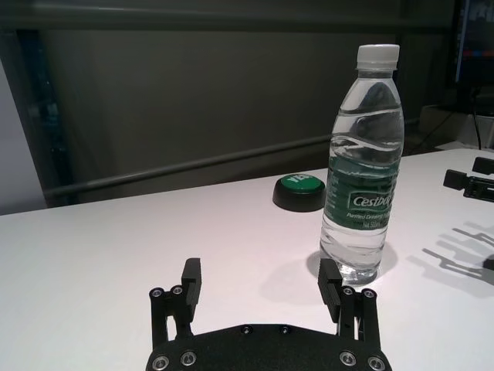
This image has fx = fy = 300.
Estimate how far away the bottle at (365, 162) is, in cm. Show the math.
Real size ≈ 6.1 cm
Opposite edges: (330, 156), (397, 169)
Apparent size = √((397 - 330)² + (169 - 156)²) = 68 px
Depth = focal length · real size / apparent size = 300 · 6.1 / 68 = 26.9 cm
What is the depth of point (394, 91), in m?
0.252
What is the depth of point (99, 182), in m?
0.782
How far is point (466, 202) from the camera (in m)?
0.479
